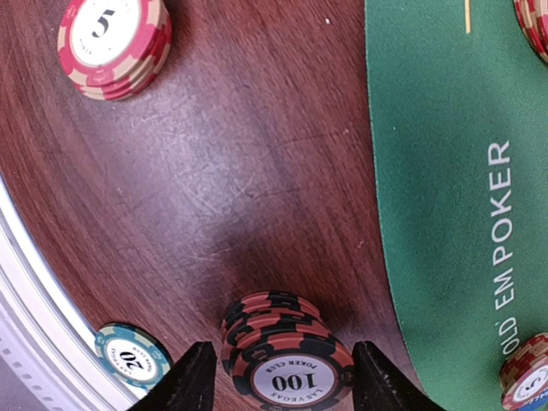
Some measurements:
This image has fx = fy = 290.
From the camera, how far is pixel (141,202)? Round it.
9 cm
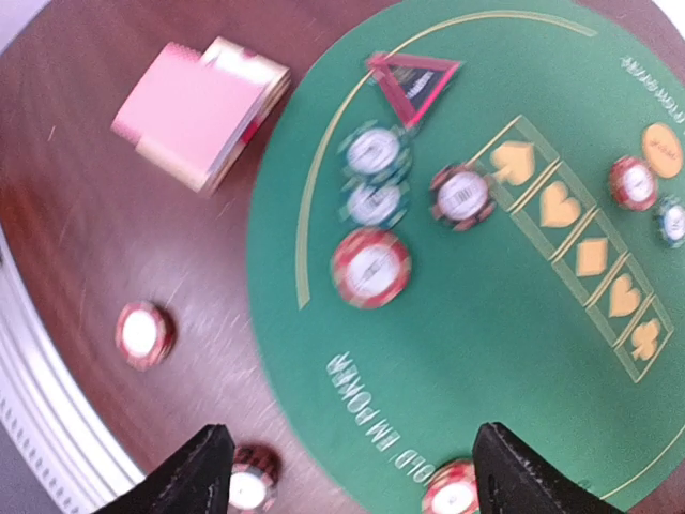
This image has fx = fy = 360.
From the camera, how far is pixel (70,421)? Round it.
22 cm
